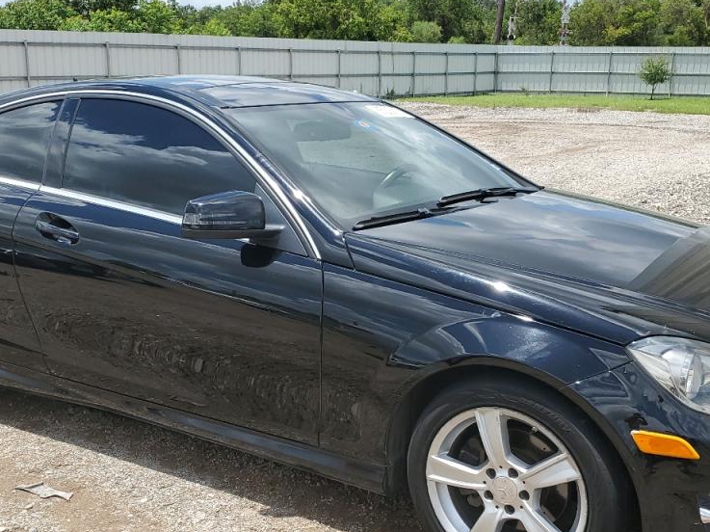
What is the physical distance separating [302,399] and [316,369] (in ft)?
0.47

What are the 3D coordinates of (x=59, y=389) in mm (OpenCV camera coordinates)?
(-1324, 554, 4448)

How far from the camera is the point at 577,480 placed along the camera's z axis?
3086 millimetres

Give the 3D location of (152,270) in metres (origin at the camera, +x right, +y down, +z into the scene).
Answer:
(-0.81, 0.02, 3.99)

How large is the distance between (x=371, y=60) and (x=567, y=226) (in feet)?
118

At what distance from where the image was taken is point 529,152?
62.7 ft

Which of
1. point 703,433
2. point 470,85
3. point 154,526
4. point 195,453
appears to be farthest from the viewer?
point 470,85

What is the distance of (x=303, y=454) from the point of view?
370 cm

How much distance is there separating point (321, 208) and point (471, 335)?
2.83 ft

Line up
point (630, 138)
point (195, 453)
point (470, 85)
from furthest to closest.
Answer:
1. point (470, 85)
2. point (630, 138)
3. point (195, 453)

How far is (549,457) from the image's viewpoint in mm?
3152

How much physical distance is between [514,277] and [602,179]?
11692 mm

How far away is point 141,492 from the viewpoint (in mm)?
4111

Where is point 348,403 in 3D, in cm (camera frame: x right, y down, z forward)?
(-2, 49, 354)

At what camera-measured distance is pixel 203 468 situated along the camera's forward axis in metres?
4.34

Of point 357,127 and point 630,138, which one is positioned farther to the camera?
point 630,138

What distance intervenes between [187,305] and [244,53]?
3085cm

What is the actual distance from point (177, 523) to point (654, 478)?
185 centimetres

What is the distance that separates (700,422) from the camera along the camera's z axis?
2922mm

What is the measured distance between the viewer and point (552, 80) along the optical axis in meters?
47.1

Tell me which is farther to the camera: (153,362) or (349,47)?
(349,47)

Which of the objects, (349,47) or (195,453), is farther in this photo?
(349,47)

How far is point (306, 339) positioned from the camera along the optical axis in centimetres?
360
